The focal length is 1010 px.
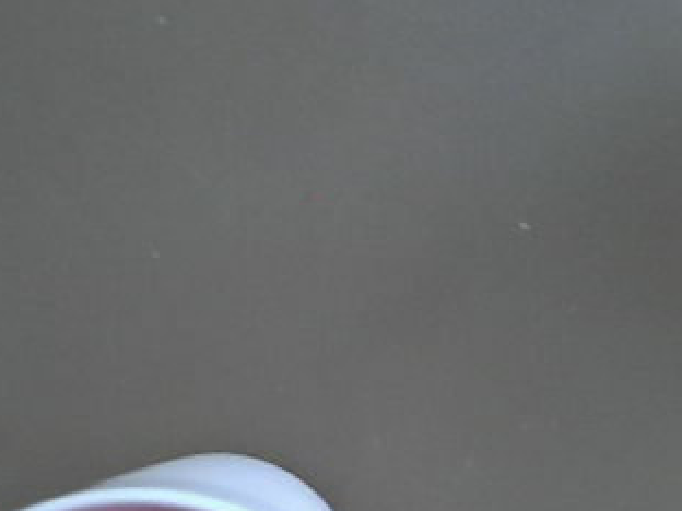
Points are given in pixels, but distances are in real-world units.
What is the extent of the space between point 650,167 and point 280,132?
7.8 cm

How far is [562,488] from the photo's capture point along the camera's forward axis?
21.4 cm

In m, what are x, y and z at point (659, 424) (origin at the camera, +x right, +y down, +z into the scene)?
(0.066, 0.035, 0.215)

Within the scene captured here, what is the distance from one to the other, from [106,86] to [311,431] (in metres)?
0.085

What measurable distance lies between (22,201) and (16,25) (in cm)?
3.8

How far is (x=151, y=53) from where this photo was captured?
0.212m

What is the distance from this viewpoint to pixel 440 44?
21.4 cm

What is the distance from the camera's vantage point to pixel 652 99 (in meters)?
0.215

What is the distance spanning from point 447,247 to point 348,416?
1.61 inches

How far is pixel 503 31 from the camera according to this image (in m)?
0.214

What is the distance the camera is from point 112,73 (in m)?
0.212

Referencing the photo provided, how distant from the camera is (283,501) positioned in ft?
0.673

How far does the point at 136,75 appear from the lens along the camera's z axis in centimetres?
21.2

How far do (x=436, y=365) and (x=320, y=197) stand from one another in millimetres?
43

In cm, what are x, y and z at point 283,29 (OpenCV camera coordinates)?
(-1.2, -4.8, 21.3)

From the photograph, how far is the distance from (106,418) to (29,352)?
21mm

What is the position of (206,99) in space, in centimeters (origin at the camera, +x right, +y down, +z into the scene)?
(-2.9, -3.3, 21.2)

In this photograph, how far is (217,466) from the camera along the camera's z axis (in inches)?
8.24
